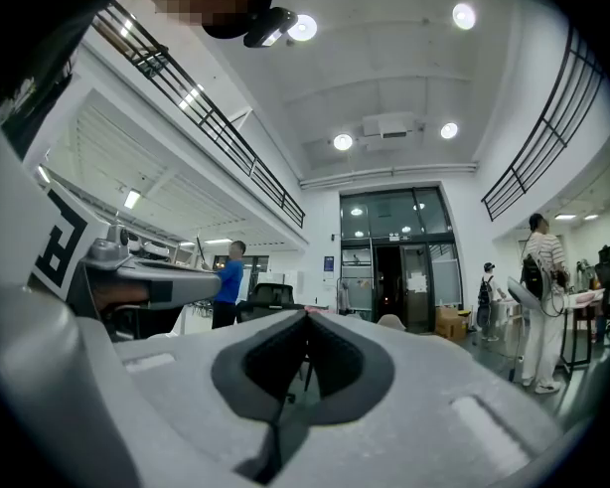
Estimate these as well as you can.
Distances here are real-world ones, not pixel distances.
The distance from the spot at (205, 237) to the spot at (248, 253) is 1.82 m.
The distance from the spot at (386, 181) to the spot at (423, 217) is 1.65 m.
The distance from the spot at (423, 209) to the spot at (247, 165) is 5.20 m.
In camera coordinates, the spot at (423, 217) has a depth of 3.94 m.
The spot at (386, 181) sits 4.29 m from the camera.
